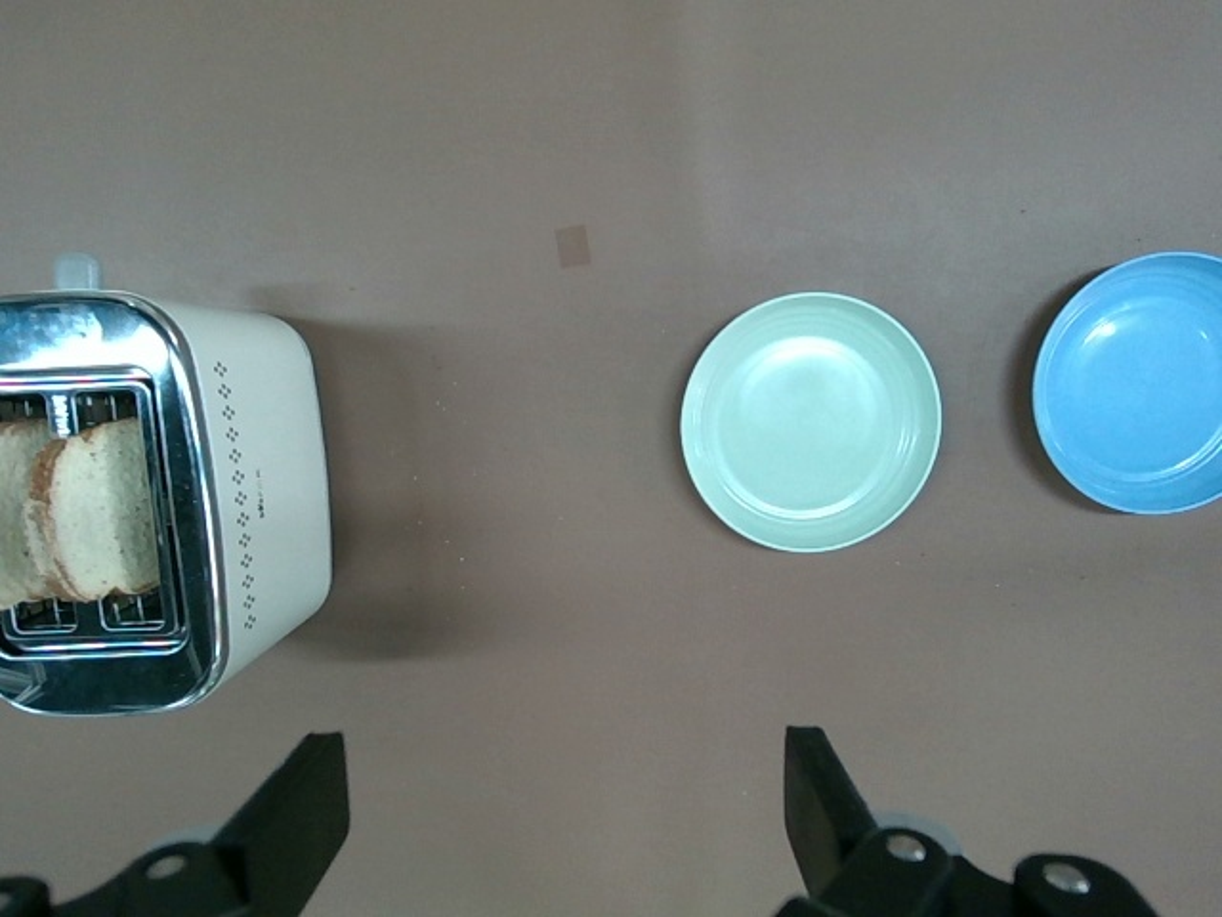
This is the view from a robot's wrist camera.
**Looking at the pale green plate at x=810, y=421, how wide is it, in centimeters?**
20.1 cm

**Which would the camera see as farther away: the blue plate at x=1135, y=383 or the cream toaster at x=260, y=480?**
the blue plate

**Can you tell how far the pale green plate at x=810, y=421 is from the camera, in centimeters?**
58.1 cm

